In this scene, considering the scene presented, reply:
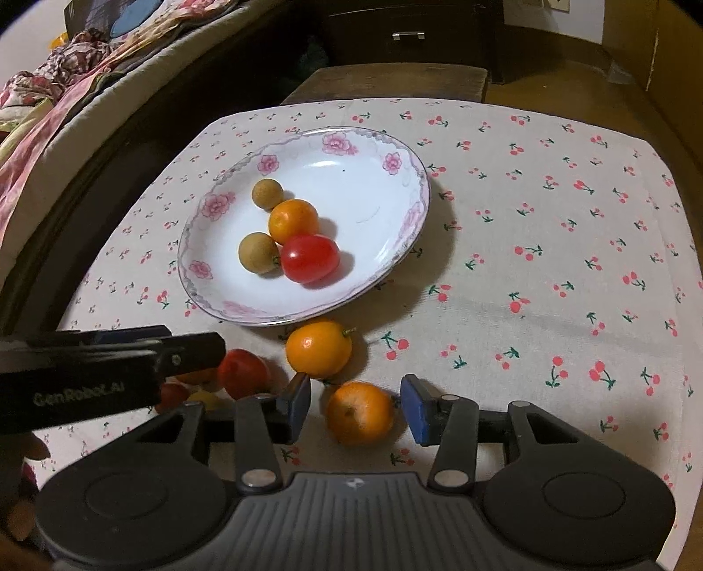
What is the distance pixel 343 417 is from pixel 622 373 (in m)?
0.159

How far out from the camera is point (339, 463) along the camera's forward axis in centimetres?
15.9

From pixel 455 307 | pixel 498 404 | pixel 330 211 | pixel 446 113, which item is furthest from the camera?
pixel 446 113

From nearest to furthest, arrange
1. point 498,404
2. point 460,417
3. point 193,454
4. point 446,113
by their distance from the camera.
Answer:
1. point 193,454
2. point 460,417
3. point 498,404
4. point 446,113

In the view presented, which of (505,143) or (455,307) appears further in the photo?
(505,143)

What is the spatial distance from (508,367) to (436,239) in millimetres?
97

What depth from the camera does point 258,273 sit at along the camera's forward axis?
216 mm

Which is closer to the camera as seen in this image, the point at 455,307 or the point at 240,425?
the point at 240,425

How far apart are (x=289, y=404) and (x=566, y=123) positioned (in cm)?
33.5

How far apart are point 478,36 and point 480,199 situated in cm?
83.3

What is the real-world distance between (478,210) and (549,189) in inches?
2.61

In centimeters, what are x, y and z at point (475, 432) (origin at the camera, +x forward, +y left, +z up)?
(7.4, -3.1, -3.2)

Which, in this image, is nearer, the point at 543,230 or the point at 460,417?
the point at 460,417

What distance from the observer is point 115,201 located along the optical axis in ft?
1.156

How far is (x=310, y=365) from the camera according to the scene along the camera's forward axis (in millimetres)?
164

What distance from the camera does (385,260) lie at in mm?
182

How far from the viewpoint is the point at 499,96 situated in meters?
0.733

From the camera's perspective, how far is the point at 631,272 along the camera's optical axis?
0.160 metres

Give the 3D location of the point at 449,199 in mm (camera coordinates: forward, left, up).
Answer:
(227, -71, 77)

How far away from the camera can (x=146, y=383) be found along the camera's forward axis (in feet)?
0.330

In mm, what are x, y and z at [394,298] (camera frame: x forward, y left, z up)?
(197, -25, 3)

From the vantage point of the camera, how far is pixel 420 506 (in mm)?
48

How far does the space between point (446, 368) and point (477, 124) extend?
0.232m
